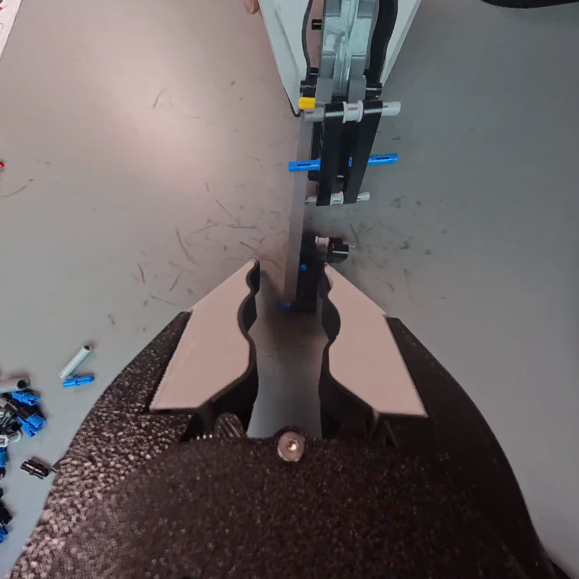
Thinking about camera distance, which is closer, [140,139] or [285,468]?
[285,468]

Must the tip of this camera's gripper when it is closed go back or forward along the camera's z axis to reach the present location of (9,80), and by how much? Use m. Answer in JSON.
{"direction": "forward", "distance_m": 0.026}

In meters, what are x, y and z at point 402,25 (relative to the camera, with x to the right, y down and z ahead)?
(0.055, -0.129, 0.118)

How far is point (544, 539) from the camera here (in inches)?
5.28

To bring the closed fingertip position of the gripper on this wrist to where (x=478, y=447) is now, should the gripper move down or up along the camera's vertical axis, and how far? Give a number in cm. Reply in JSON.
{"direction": "down", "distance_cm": 5.0}

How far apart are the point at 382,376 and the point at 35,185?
0.25 m

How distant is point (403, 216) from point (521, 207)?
0.07 m

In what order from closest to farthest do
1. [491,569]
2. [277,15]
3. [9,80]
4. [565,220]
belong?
[491,569] → [277,15] → [565,220] → [9,80]

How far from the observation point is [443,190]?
0.16 metres

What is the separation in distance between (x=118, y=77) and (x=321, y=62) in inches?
6.05

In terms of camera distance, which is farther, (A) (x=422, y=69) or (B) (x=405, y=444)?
(A) (x=422, y=69)

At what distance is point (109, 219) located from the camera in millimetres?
166

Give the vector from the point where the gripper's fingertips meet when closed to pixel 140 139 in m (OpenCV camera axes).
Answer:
(-0.104, -0.091, 0.017)

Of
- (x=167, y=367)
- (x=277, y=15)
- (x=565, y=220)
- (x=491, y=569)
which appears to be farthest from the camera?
(x=565, y=220)

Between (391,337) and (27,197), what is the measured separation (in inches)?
9.79

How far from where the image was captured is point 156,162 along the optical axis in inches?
6.61

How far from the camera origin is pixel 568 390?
5.54 inches

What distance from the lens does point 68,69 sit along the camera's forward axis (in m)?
0.18

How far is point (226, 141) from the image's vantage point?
167 mm

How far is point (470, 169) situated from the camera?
0.511 feet

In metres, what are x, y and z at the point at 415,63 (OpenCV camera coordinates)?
(0.085, -0.153, 0.164)

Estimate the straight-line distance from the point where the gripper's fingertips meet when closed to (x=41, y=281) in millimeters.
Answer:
168

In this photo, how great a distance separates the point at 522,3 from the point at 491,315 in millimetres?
207

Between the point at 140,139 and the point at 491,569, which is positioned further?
the point at 140,139

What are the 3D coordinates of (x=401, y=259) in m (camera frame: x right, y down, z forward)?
(0.071, -0.019, 0.153)

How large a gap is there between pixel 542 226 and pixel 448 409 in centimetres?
16.0

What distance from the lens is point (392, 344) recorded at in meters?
0.08
